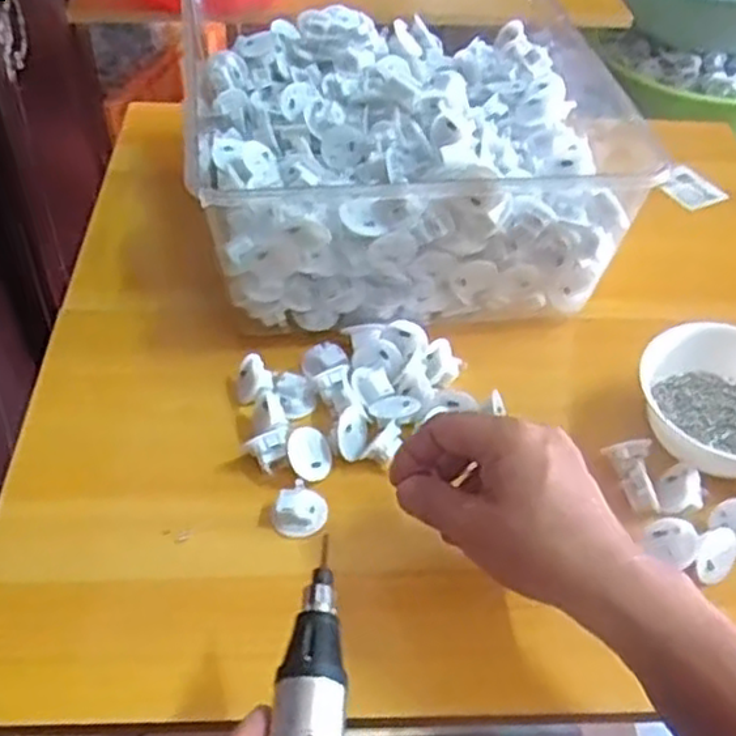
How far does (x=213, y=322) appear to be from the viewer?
618mm

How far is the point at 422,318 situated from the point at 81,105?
608mm

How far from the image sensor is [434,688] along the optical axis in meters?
0.457

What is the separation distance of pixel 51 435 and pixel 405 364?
22.9 centimetres

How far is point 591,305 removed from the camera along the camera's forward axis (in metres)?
0.722

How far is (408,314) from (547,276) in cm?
10.0

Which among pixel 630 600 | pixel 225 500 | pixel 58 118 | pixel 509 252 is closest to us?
pixel 630 600

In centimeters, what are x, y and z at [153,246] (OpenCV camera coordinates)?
(-16.8, -9.5, 67.0)

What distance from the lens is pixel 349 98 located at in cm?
61.4

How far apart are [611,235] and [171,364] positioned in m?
0.308

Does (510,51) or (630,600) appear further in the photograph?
(510,51)

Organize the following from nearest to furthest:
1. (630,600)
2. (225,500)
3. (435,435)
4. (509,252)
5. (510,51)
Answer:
(630,600) → (435,435) → (225,500) → (509,252) → (510,51)

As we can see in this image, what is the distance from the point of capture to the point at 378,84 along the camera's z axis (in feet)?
1.983

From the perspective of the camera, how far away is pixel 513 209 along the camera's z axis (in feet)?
1.778

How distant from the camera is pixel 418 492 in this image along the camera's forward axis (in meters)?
0.442

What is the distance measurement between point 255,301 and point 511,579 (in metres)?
0.256

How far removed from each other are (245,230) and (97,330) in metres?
0.139

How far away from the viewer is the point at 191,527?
0.501 metres

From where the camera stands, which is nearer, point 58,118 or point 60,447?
point 60,447

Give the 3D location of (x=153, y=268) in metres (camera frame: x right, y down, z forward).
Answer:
(-0.165, -0.076, 0.658)

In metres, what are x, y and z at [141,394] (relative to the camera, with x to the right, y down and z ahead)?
(-0.149, 0.017, 0.563)

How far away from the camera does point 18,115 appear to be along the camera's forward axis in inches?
31.52
